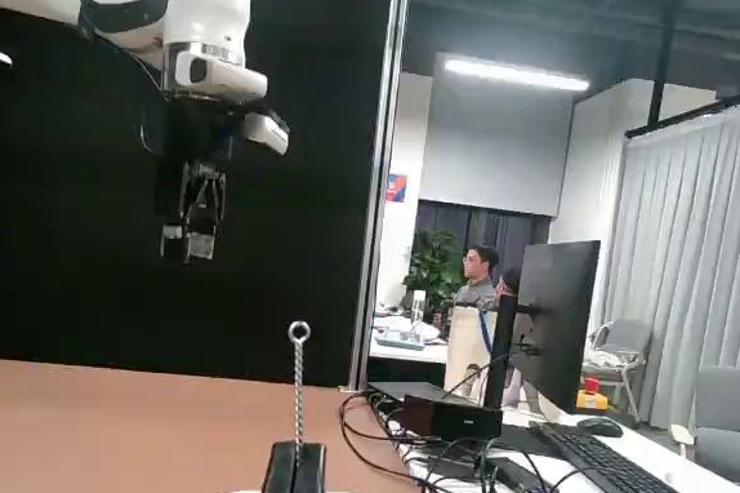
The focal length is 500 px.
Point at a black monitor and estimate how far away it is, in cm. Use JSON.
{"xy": [557, 278], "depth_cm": 104.3}
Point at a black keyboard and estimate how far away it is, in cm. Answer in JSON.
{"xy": [629, 484], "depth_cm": 89.3}
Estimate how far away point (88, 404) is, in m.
1.040
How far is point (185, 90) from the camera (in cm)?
39.8
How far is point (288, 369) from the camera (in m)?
1.368
